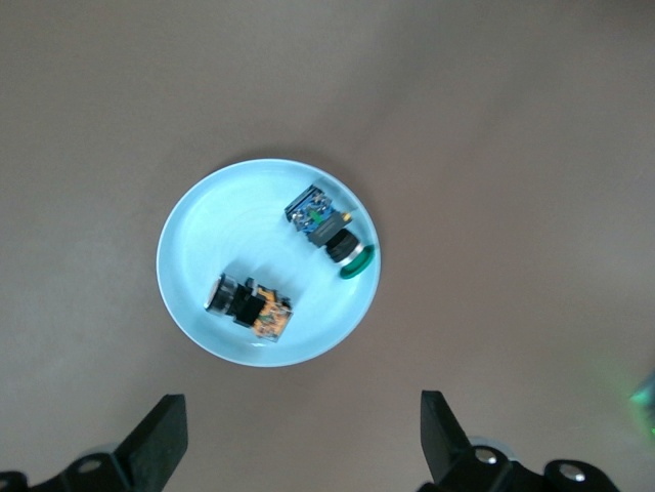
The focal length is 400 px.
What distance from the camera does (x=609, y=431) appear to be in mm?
486

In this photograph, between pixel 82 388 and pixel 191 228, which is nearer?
pixel 191 228

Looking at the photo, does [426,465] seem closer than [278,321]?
No

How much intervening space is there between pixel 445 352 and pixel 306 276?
17.2cm

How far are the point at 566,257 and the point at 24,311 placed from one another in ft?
1.655

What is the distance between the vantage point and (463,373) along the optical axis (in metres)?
0.423

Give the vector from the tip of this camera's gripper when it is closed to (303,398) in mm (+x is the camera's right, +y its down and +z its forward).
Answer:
(-17, 87, 236)

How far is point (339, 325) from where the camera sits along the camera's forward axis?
0.370 meters

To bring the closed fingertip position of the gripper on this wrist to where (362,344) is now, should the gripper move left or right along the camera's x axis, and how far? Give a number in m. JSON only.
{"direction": "right", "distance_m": 0.042}

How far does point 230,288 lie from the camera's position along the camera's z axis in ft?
1.059

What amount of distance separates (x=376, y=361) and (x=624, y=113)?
0.332 m

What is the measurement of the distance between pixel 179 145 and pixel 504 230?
30.1 cm

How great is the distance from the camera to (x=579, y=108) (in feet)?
1.168

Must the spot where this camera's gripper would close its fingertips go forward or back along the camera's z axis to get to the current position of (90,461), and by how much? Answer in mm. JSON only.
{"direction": "back", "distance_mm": 61}

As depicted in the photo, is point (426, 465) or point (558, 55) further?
point (426, 465)

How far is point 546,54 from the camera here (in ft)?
1.106

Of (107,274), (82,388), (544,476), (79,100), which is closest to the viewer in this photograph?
(544,476)

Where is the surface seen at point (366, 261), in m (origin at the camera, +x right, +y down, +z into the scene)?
(0.030, 0.010, 0.333)

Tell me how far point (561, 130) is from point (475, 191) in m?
0.095

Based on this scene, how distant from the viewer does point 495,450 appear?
10.5cm

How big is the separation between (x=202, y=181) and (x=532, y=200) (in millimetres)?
300

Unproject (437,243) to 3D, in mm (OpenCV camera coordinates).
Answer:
(100, -7, 373)

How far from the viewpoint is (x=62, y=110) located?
0.954 feet

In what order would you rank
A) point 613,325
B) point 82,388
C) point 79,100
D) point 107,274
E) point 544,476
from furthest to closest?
point 613,325, point 82,388, point 107,274, point 79,100, point 544,476

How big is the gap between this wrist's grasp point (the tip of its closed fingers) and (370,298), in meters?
0.201

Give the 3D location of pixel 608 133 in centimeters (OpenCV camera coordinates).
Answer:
(26.0, -10.9, 36.8)

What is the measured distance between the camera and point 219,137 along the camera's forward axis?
31.5cm
